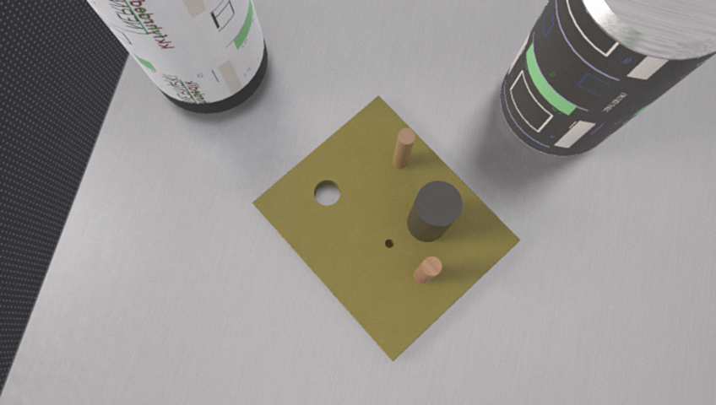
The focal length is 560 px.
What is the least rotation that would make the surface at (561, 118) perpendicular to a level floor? 0 deg
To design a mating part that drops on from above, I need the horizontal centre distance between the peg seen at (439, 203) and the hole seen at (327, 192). 5.5 cm
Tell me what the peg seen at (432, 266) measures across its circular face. 0.9 cm
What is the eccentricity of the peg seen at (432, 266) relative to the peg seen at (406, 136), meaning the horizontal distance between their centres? 6.2 cm
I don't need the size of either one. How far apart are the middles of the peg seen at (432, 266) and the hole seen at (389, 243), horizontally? 2.3 cm
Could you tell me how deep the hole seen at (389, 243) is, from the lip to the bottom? 0.6 cm
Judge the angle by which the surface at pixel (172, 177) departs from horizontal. 0 deg
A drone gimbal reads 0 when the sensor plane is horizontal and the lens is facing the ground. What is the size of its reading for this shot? 13 deg
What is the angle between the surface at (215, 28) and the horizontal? 90 deg
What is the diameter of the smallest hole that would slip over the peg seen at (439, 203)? 2.1 cm
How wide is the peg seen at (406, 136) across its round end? 0.8 cm
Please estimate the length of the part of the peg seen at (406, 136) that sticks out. 4.1 cm
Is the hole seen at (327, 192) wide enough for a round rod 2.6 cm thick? No
